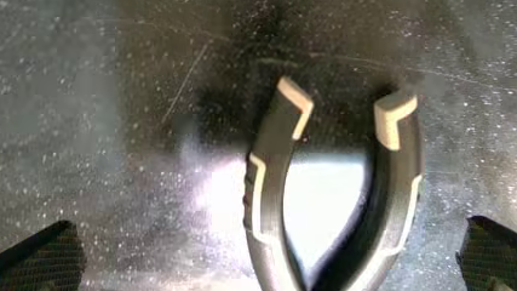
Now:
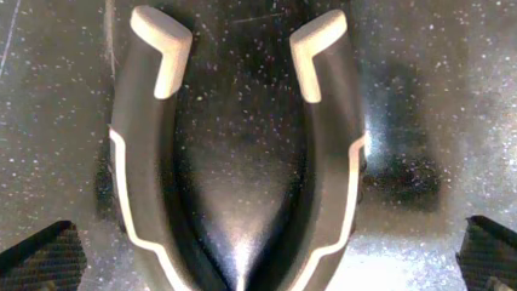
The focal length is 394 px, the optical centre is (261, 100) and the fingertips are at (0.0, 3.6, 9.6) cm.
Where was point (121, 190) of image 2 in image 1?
[256, 199]
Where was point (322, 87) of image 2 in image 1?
[401, 141]
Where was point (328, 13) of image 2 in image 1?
[402, 91]
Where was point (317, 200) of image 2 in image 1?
[386, 216]
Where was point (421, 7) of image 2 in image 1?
[460, 91]
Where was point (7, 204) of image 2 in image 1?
[151, 205]
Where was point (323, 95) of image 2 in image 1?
[401, 146]
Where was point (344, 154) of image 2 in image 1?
[408, 186]
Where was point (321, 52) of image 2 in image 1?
[402, 118]
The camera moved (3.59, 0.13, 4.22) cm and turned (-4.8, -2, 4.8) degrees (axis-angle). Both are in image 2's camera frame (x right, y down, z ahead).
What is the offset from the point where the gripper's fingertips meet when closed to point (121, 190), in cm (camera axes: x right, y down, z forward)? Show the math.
Match in image 1: (256, 199)
Lens distortion: small
Corrected for the turn = (256, 199) rotated by (4.8, 2, -4.8) degrees = (277, 164)
Shift in x = 277 - 121 = 156 px
Pixels from centre = 277 - 261 = 16 px
Depth = (focal length × move right - pixels from centre × move ahead) / shift = (394 × 3.59 - 16 × 4.22) / 156 = (1414.46 - 67.52) / 156 = 1346.94 / 156 = 8.6 cm
Right of the camera = (x - centre x) × depth / focal length = (121 - 261) × 8.6 / 394 = -3.1 cm
Down from the camera = (y - centre y) × depth / focal length = (190 - 100) × 8.6 / 394 = 2.0 cm
Offset = (right, down, depth) - fingertips = (-3.1, 2.0, 8.6) - (0.0, 3.6, 9.6) = (-3.1, -1.6, -1.0) cm
If I closed now, would that point be between the fingertips? no
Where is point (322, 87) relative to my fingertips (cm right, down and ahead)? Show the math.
Match in image 1: (401, 141)
Lens distortion: small
Corrected for the turn = (401, 141) rotated by (4.8, 2, -4.8) degrees = (418, 96)
Shift in x = 418 - 322 = 96 px
Pixels from centre = 418 - 261 = 157 px
Depth = (focal length × move right - pixels from centre × move ahead) / shift = (394 × 3.59 - 157 × 4.22) / 96 = (1414.46 - 662.54) / 96 = 751.92 / 96 = 7.8 cm
Right of the camera = (x - centre x) × depth / focal length = (322 - 261) × 7.8 / 394 = 1.2 cm
Down from the camera = (y - centre y) × depth / focal length = (87 - 100) × 7.8 / 394 = -0.3 cm
Offset = (right, down, depth) - fingertips = (1.2, -0.3, 7.8) - (0.0, 3.6, 9.6) = (1.2, -3.9, -1.8) cm
If I closed now, would that point be between the fingertips? no
